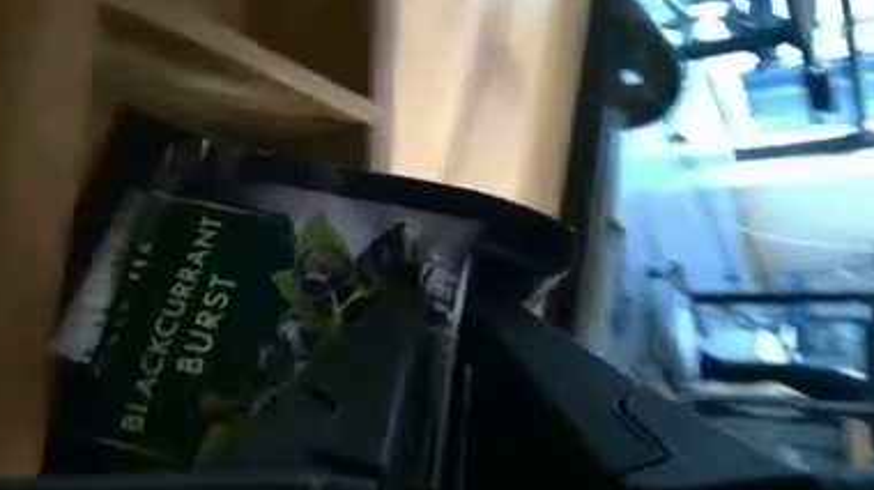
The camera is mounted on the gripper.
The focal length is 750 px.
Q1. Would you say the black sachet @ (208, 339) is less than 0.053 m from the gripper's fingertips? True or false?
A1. true

